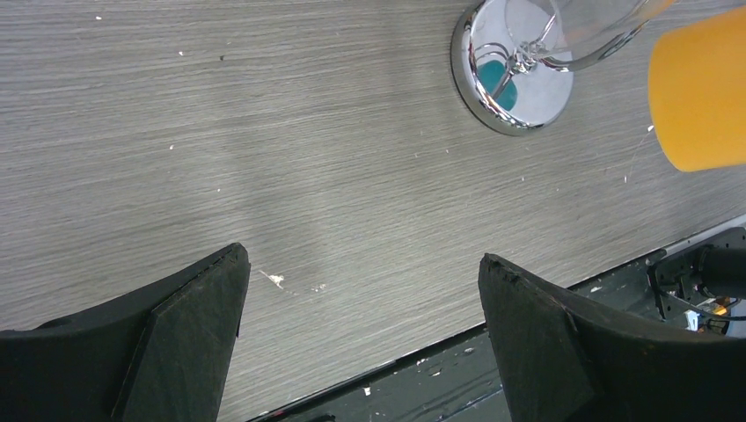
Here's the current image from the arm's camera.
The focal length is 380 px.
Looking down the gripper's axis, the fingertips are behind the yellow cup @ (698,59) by 3.8 inches.
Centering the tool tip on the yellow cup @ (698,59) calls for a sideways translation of 6.5 inches to the right.
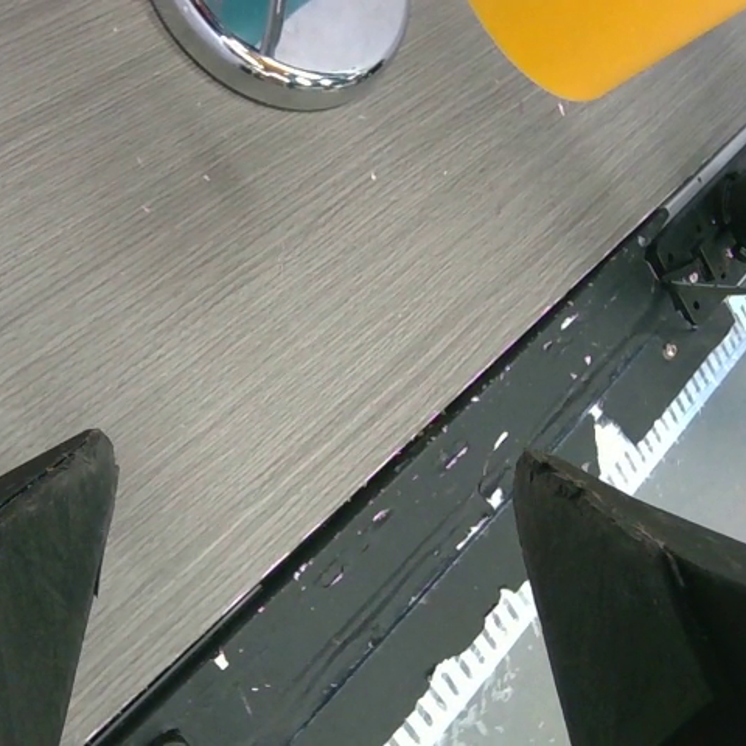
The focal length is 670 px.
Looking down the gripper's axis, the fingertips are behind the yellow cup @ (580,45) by 3.6 inches.
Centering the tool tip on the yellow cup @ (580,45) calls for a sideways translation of 2.6 inches to the right.
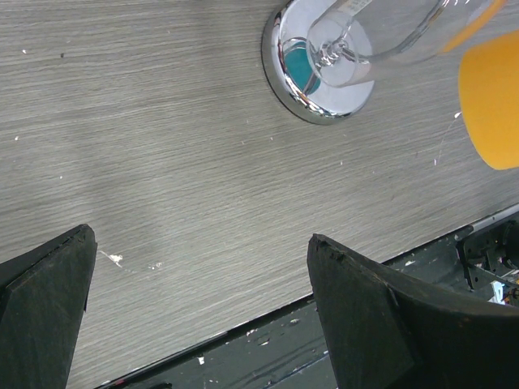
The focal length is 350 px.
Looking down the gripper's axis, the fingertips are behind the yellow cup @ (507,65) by 3.7 inches.
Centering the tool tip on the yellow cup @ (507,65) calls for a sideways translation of 6.6 inches to the right.
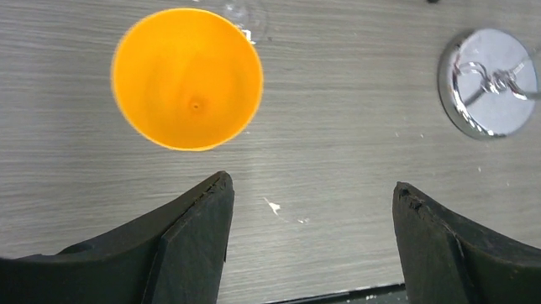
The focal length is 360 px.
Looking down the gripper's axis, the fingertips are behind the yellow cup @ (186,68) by 5.7 inches.
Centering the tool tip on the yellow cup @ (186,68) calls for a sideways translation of 4.0 inches to the left.
